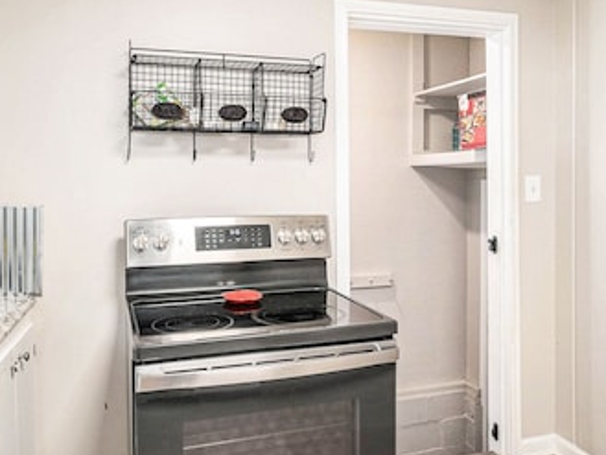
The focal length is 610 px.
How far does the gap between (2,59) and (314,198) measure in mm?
1251

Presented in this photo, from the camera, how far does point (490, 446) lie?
9.77 ft

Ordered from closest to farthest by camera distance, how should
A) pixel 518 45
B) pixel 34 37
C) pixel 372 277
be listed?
pixel 34 37 → pixel 518 45 → pixel 372 277

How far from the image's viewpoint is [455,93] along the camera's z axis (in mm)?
3324

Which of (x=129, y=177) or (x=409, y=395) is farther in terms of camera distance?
(x=409, y=395)

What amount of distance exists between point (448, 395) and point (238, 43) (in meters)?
2.41

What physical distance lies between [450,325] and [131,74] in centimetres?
240

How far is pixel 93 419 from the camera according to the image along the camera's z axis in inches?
90.3

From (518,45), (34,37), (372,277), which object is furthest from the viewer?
(372,277)

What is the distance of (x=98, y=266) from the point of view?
2.26m

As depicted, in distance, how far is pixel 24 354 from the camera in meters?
2.00

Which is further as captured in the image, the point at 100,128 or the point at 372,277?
the point at 372,277

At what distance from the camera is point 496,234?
9.28 feet

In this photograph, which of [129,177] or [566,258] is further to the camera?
[566,258]

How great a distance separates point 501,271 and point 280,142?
1.20 m

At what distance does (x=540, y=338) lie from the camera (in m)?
2.86

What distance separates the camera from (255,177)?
2406 mm

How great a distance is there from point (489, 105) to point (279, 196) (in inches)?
43.9

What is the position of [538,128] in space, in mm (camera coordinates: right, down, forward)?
(1087, -461, 2776)

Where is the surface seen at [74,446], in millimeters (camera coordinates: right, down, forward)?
(-821, 782, 2282)

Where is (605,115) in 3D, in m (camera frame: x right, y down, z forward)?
(1.26, -0.47, 2.50)

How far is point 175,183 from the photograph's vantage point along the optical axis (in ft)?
7.60

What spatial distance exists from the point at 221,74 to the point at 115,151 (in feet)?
1.63
